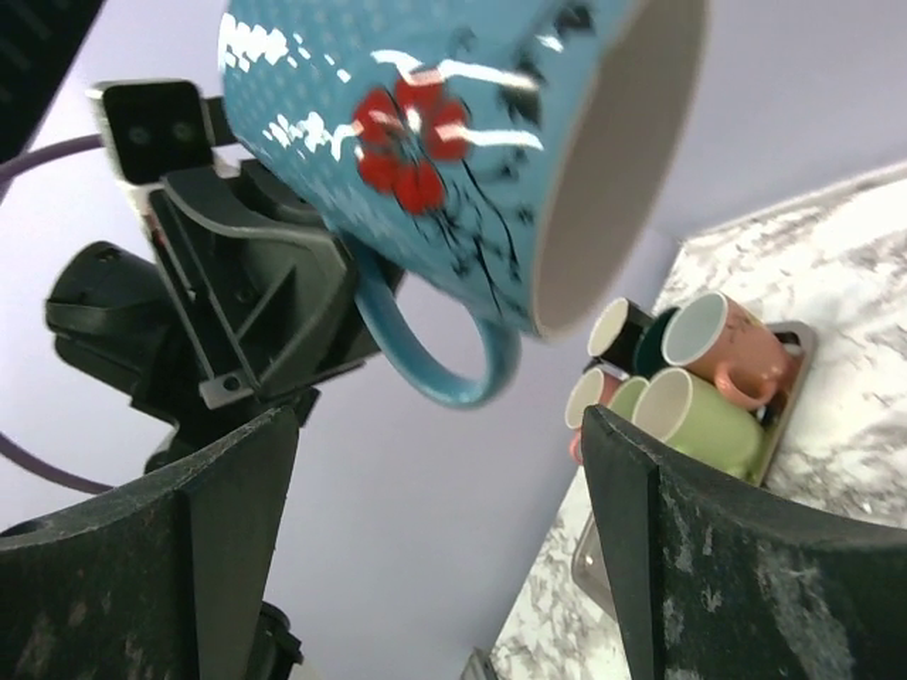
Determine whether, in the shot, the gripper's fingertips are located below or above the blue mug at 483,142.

Below.

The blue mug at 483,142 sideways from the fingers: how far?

10 mm to the right.

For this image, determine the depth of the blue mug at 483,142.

Around 85 mm.

